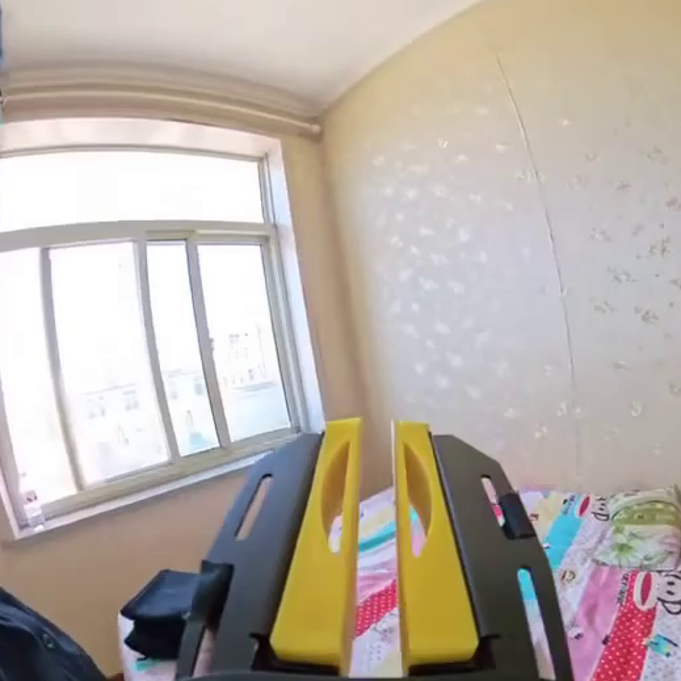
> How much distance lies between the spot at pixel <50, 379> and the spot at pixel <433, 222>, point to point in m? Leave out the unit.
1.96
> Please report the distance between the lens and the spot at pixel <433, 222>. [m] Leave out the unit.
1.81
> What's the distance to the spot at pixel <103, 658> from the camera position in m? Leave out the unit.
1.05
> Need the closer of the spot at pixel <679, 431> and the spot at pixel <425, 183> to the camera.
spot at pixel <679, 431>
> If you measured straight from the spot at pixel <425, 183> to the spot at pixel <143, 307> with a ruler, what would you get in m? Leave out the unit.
1.54
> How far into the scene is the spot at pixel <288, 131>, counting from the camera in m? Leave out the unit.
2.28
